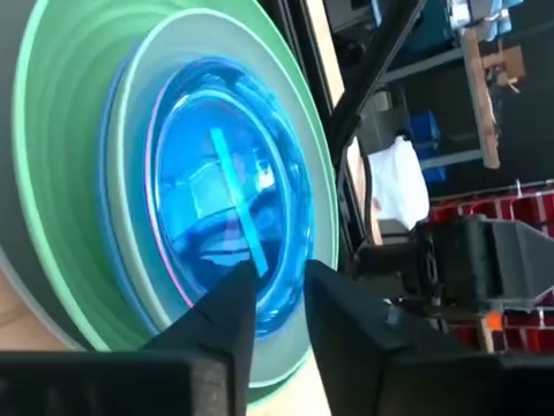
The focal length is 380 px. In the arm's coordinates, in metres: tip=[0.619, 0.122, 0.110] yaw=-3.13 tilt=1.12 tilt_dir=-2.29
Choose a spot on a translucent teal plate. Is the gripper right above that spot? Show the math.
Translucent teal plate: at (230, 198)
Spot straight below the gripper: (160, 291)
Gap right in the picture ≈ 0.062 m
Gap up in the picture ≈ 0.063 m
Picture right, in the arm's axes = (cos(yaw), sin(yaw)) = (cos(-3.13), sin(-3.13)) = (-1.000, -0.012)
Picture up, in the arm's axes = (-sin(yaw), cos(yaw)) = (0.012, -1.000)
Move = gap right × picture right + gap up × picture up = 0.062 × (-1.000, -0.012) + 0.063 × (0.012, -1.000) = (-0.061, -0.064) m
Target = tip + move = (0.619, 0.122) + (-0.061, -0.064) = (0.558, 0.058) m
Length of the move = √((-0.061)² + (-0.064)²) = 0.088 m
Lined up (within 0.02 m)? 0.088 ≥ 0.02, so no
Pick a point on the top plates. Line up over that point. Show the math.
Top plates: at (268, 318)
Spot straight below the gripper: (160, 291)
Gap right in the picture ≈ 0.090 m
Gap up in the picture ≈ -0.001 m
Picture right, in the arm's axes = (cos(yaw), sin(yaw)) = (cos(-3.13), sin(-3.13)) = (-1.000, -0.012)
Picture up, in the arm's axes = (-sin(yaw), cos(yaw)) = (0.012, -1.000)
Move = gap right × picture right + gap up × picture up = 0.090 × (-1.000, -0.012) + (-0.001) × (0.012, -1.000) = (-0.090, 0.000) m
Target = tip + move = (0.619, 0.122) + (-0.090, 0.000) = (0.529, 0.122) m
Length of the move = √((-0.090)² + 0.000²) = 0.090 m
Lined up before moving (within 0.02 m)? 0.090 ≥ 0.02, so no
